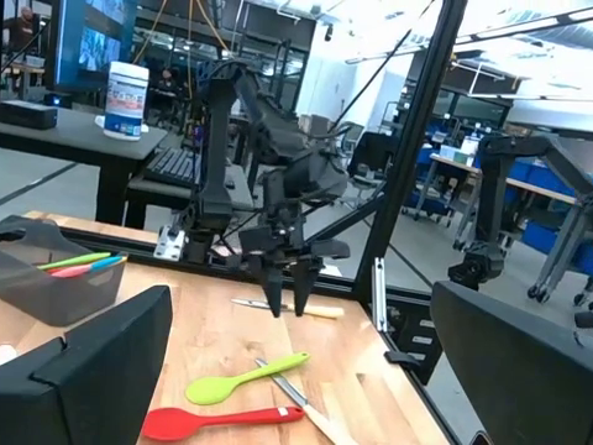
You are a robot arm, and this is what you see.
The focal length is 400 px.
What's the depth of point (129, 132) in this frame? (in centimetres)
114.0 centimetres.

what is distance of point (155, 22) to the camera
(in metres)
I'd say 4.696 metres.

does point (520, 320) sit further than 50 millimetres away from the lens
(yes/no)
Yes

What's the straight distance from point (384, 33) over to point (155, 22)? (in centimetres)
~296.1 centimetres

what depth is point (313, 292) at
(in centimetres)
84.5 centimetres from the camera.

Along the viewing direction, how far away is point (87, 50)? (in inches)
40.2 inches, roughly.

